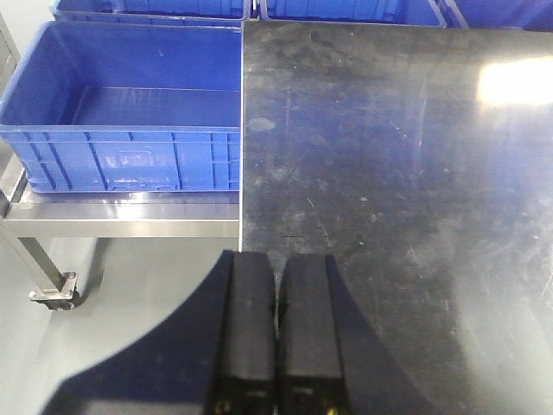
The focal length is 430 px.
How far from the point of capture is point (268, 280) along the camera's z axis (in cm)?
10.5

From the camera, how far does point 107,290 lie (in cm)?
102.5

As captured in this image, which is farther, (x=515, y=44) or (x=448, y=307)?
(x=515, y=44)

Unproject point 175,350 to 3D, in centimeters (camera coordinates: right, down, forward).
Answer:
(-1.6, 2.8, 7.5)

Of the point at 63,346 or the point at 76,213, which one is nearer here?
the point at 76,213

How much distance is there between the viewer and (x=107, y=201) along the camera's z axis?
763mm

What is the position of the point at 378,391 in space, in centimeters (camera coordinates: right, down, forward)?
(1.8, 3.3, 6.9)

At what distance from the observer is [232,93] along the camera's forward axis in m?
1.00

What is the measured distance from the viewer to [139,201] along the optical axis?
76.6cm

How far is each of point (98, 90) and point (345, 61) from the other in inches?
28.29

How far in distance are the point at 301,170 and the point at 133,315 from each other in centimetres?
80.1

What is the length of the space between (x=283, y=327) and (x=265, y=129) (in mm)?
276

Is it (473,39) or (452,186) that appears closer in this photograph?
(452,186)

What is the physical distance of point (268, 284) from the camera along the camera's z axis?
10.3 centimetres

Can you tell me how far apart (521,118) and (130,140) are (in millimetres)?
531

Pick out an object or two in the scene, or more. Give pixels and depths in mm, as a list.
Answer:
- open blue crate [121,130]: 670 mm
- table [389,172]: 337 mm

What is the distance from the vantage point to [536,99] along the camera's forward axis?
16.11 inches

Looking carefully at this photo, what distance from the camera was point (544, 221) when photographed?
12.50 inches
